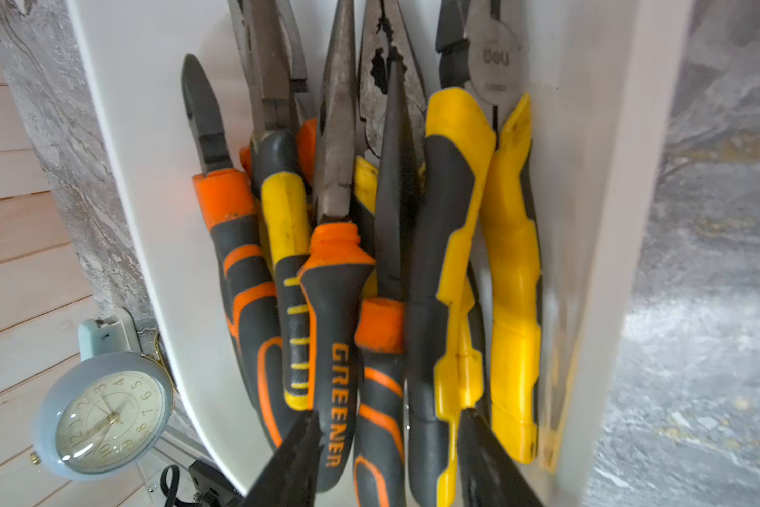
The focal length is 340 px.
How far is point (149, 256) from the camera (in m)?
0.14
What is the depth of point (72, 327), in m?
0.44
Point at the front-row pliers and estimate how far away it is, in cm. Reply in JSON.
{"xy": [227, 205], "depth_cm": 13.2}
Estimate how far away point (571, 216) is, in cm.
11.6
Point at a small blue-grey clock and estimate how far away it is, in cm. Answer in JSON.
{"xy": [105, 409], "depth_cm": 26.7}
